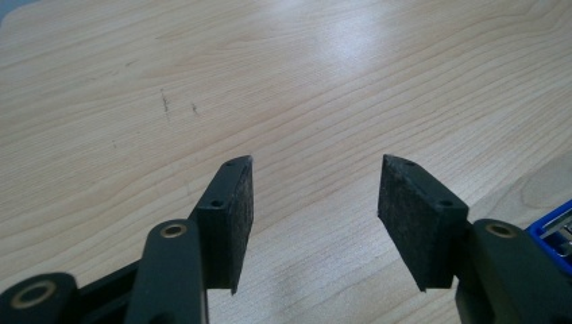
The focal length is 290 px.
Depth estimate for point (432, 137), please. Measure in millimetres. 185 millimetres, roughly.
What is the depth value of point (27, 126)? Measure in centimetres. Estimated at 23.3 centimetres.
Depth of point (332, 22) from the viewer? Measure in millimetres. Looks like 268 millimetres.
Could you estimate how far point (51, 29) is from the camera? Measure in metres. 0.319 metres from the camera.
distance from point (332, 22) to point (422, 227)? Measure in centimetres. Looks like 24.1 centimetres.
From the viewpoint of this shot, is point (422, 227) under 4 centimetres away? no
